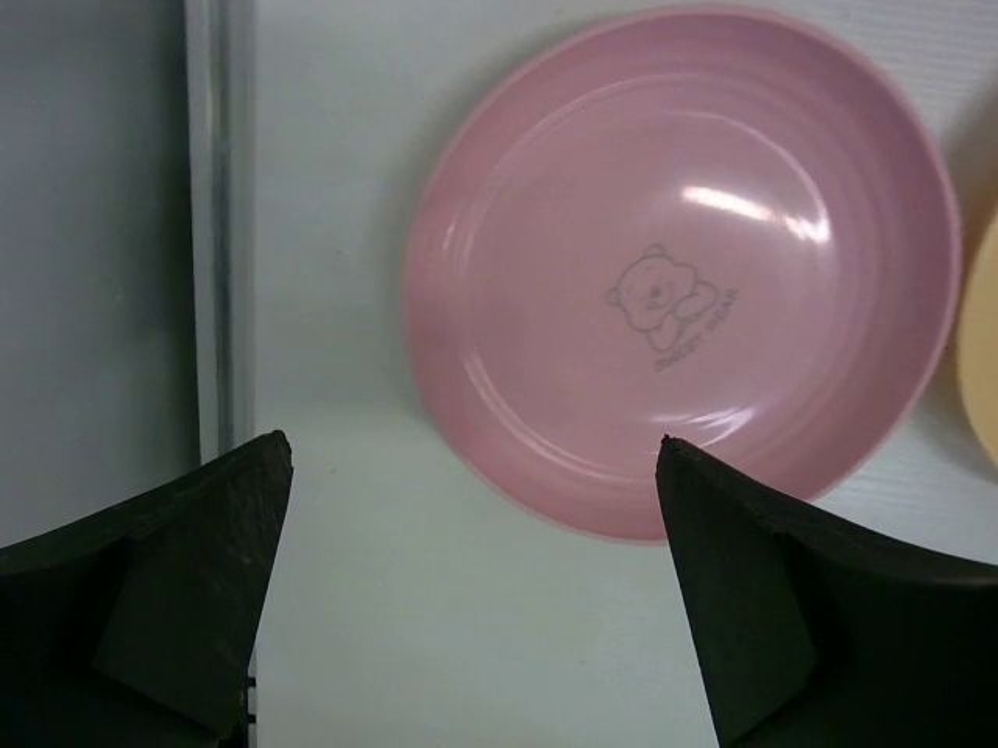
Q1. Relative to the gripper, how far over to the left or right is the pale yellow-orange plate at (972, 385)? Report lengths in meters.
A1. right 0.188m

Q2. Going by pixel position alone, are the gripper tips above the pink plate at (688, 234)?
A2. no

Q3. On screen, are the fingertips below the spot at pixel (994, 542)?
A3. no

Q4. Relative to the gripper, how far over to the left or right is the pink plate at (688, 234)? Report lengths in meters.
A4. right 0.078m

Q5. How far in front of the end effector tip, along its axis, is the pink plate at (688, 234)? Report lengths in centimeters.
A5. about 10.9cm

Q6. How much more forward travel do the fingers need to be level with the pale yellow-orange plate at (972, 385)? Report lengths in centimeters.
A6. about 6.4cm

